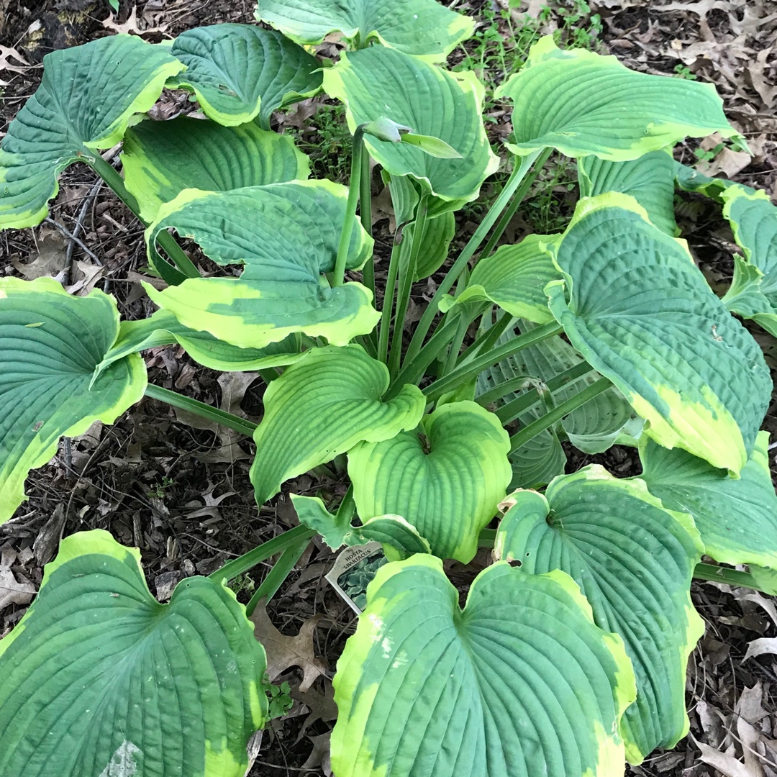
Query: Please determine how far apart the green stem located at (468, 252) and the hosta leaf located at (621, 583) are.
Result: About 38.4 cm
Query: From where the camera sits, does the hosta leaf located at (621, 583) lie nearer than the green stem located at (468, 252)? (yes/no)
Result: Yes
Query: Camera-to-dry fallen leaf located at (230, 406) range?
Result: About 99.7 cm
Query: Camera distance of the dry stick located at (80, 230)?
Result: About 112.8 cm
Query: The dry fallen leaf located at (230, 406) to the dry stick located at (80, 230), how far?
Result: About 35.4 cm
